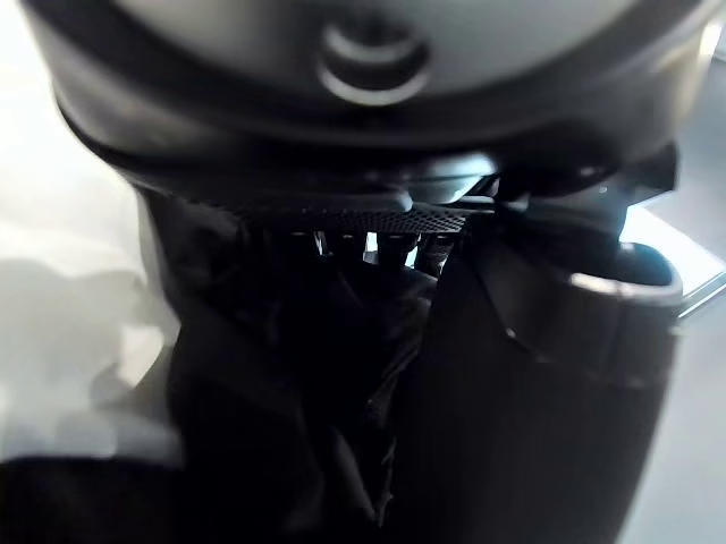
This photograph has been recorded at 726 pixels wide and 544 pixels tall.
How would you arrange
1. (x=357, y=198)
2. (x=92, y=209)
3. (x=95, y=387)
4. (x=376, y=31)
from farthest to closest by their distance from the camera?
(x=92, y=209)
(x=95, y=387)
(x=357, y=198)
(x=376, y=31)

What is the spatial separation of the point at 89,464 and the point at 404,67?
0.112 m

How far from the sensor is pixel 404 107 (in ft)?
0.165

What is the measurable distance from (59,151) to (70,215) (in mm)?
34

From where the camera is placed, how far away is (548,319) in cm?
5.0

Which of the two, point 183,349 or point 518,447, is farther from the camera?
point 183,349

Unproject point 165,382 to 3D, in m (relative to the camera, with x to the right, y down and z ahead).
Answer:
(-0.067, 0.029, 0.107)

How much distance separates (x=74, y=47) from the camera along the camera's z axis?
0.043m

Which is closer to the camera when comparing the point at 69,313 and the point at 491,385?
the point at 491,385

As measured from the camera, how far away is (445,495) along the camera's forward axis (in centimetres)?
6.4

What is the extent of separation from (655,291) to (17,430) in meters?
0.142

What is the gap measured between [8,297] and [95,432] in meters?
0.050

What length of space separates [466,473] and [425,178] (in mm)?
54

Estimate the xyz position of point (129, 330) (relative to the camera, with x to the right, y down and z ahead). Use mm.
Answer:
(-83, 13, 114)

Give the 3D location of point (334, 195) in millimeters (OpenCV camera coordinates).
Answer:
(-9, -19, 68)

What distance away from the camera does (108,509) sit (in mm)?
81

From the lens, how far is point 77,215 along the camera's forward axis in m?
0.123

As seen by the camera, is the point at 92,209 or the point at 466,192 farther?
the point at 92,209

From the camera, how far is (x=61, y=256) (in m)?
0.112

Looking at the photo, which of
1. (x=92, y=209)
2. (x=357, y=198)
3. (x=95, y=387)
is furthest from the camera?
(x=92, y=209)

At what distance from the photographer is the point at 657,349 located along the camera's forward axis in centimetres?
5.0

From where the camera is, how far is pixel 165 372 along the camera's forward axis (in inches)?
4.29

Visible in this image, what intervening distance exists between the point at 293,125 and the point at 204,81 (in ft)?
0.043
